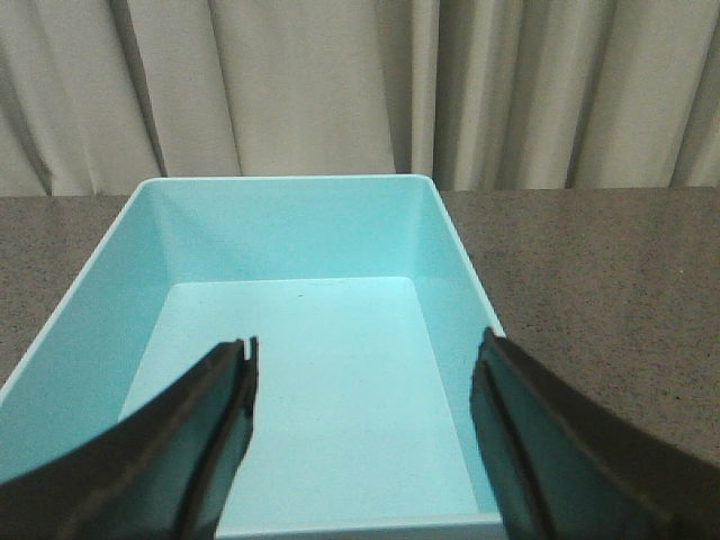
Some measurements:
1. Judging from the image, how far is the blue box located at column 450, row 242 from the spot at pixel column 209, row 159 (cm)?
36 centimeters
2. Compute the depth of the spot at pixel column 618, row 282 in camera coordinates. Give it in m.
0.53 meters
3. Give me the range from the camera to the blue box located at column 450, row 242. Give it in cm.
39 centimeters
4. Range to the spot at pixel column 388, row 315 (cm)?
47 centimeters
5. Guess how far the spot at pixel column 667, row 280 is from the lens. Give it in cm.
53 centimeters
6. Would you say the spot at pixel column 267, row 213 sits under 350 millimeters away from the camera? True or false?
false
